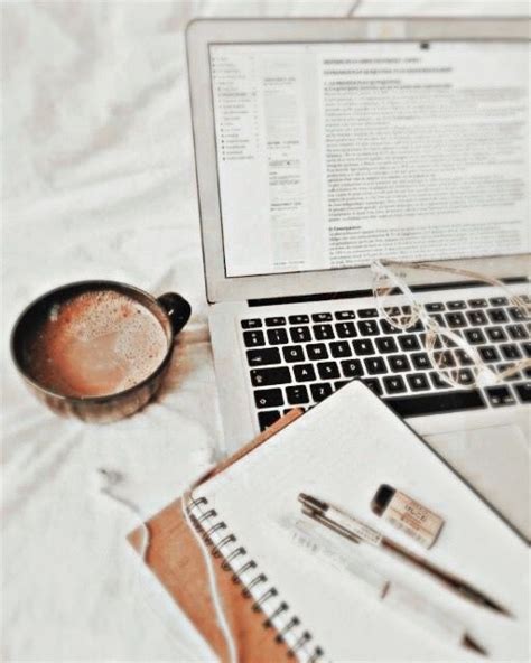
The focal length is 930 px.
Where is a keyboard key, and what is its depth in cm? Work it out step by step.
Pixel: (436, 402)
Edge pixels: (388, 404), (482, 399)
Apparent size = √((482 − 388)² + (404 − 399)²) = 94 px
Physical size ≈ 7.1 cm
Distance from the camera = focal length × physical size / apparent size = 930 × 7.1 / 94 = 70.2 cm
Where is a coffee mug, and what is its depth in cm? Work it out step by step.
Pixel: (96, 347)
Edge pixels: (16, 365), (184, 325)
Apparent size = √((184 − 16)² + (365 − 325)²) = 173 px
Physical size ≈ 12.5 cm
Distance from the camera = focal length × physical size / apparent size = 930 × 12.5 / 173 = 67.2 cm
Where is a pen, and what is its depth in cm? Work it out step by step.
Pixel: (383, 542)
Edge pixels: (298, 497), (509, 614)
Apparent size = √((509 − 298)² + (614 − 497)²) = 241 px
Physical size ≈ 15.7 cm
Distance from the camera = focal length × physical size / apparent size = 930 × 15.7 / 241 = 60.6 cm
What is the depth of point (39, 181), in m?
0.86
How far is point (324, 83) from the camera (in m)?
0.71
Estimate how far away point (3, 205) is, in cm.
85.3
